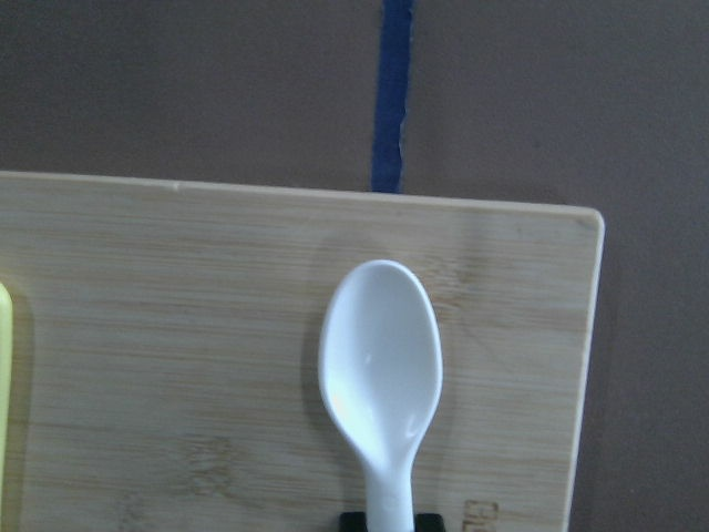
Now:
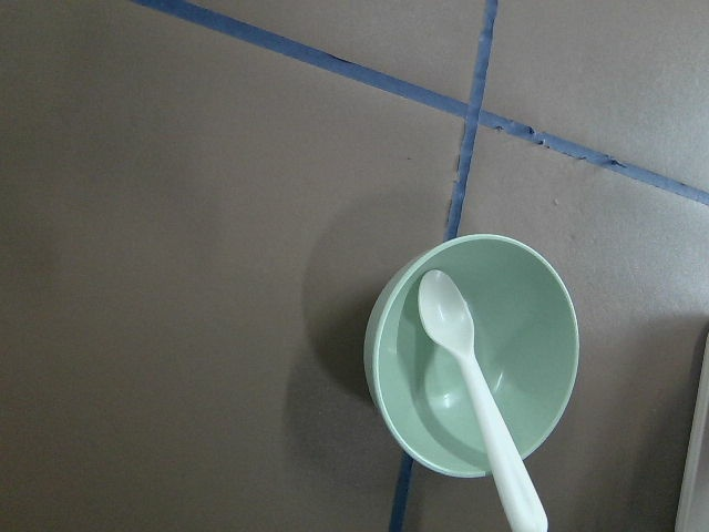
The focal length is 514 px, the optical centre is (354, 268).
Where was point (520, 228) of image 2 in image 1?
out of view
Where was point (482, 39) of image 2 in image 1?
out of view
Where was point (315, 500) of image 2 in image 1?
out of view
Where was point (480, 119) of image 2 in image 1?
out of view
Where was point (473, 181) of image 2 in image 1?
out of view
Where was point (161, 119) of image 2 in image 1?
out of view
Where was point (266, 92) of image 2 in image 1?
out of view
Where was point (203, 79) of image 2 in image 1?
out of view
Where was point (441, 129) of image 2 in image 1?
out of view
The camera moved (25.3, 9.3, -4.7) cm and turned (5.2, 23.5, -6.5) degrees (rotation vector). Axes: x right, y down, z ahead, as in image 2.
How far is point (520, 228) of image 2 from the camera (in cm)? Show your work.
Match in image 1: out of view, so can't triangulate
Estimated depth ≈ 35.8 cm
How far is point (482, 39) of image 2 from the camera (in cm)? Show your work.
Match in image 1: out of view, so can't triangulate
Estimated depth ≈ 34.2 cm
